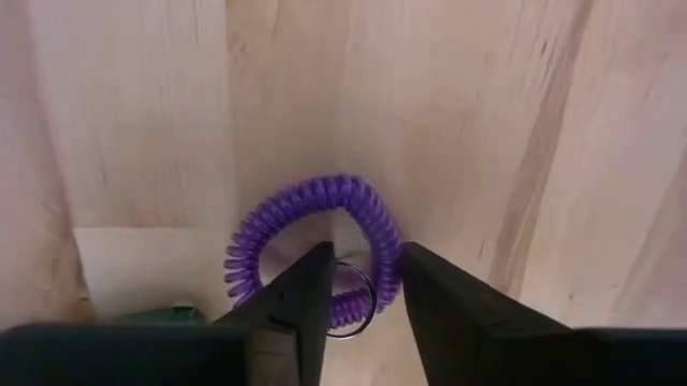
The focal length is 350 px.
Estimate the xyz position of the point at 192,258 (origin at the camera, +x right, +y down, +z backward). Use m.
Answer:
(-0.043, 0.019, -0.101)

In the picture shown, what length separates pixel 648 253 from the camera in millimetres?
117

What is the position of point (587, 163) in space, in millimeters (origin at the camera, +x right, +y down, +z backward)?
(73, -9, -102)

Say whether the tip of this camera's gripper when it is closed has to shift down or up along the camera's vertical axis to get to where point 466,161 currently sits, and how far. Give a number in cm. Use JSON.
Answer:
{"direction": "up", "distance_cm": 2.8}

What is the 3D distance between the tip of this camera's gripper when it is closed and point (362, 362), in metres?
0.044

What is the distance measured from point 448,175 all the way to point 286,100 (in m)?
0.049

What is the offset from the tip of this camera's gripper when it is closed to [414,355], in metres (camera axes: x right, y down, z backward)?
(0.016, 0.039, -0.015)

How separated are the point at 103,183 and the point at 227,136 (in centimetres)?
3.5

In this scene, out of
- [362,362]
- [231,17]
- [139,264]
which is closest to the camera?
[231,17]

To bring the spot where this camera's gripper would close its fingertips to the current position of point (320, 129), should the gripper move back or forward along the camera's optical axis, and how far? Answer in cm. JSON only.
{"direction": "back", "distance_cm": 1.9}

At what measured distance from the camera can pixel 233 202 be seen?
0.096 metres

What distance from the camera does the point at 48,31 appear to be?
76 millimetres

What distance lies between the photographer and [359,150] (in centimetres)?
9.4

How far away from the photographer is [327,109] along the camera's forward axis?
8.9cm

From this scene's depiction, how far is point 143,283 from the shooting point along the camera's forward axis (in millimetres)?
102

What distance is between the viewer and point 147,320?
0.338ft

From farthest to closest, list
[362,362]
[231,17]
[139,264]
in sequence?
1. [362,362]
2. [139,264]
3. [231,17]

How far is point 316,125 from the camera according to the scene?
0.090 m

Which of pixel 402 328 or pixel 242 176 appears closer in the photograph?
pixel 242 176

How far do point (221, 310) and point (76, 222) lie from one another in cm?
4.7

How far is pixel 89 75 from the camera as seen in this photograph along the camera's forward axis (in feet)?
0.264

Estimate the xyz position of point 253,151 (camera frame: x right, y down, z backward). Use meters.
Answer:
(-0.023, -0.011, -0.091)

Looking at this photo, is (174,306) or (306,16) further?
(174,306)

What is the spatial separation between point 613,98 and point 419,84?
0.184ft

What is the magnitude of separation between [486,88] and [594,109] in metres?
0.033

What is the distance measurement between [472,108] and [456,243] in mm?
41

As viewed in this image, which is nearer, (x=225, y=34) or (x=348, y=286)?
(x=225, y=34)
